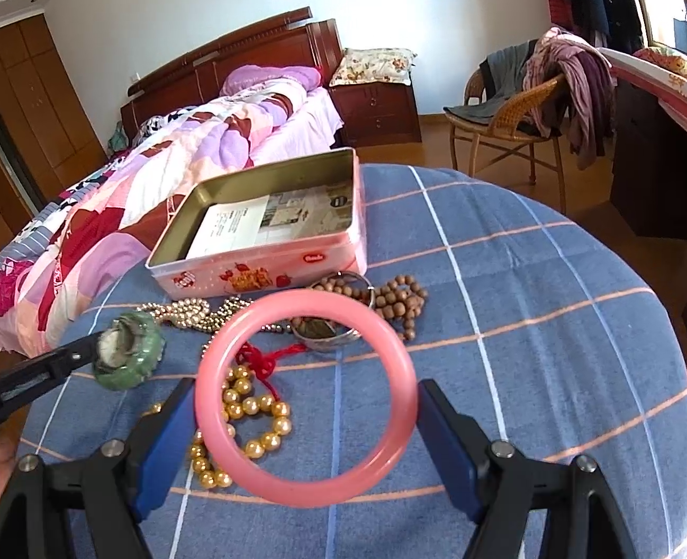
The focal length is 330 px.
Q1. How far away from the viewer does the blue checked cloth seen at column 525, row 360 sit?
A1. About 0.172 m.

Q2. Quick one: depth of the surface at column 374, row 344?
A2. About 0.122 m.

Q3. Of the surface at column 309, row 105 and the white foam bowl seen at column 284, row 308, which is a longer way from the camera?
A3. No white foam bowl in view, so I can't say.

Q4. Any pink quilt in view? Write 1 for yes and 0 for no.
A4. 1

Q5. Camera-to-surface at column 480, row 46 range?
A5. About 1.720 m.

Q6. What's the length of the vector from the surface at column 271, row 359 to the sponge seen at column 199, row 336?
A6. I can't find the sponge in this picture.

